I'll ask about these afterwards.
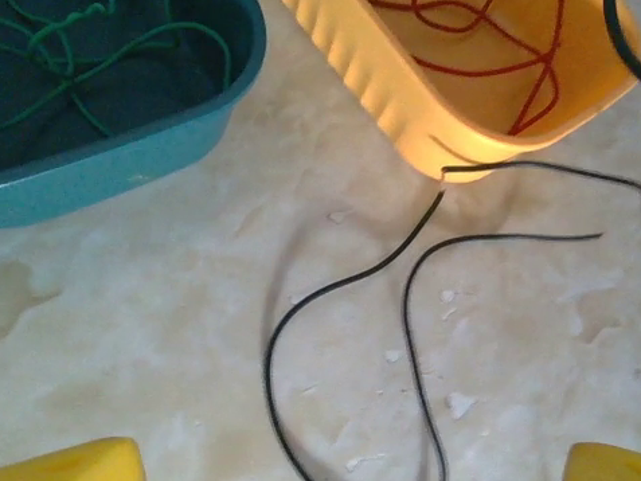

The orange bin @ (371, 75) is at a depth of 10.9 inches.
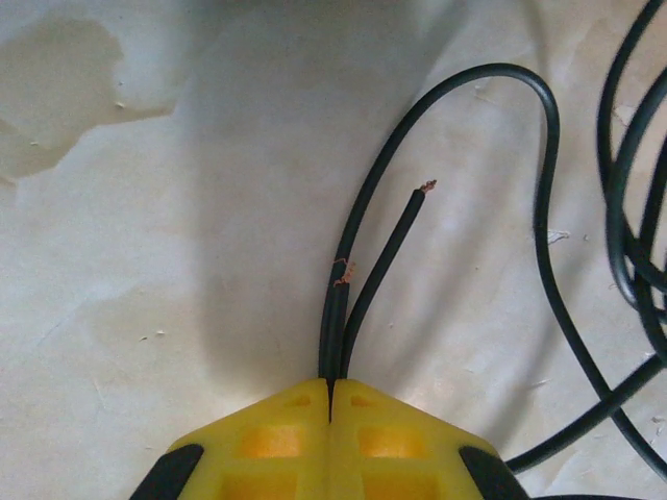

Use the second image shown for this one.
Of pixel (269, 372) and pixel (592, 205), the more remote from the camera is pixel (592, 205).
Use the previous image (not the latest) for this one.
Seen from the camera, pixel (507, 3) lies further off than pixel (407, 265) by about 2.9 inches.
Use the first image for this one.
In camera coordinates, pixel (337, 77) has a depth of 12.4 inches.
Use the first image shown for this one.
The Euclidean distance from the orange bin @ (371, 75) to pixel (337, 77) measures 1.7 inches.
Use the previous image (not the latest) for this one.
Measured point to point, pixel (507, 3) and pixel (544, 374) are 9.6 inches apart.
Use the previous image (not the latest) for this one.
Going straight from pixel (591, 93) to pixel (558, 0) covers 2.6 inches.
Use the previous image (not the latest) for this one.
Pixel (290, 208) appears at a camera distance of 10.9 inches.
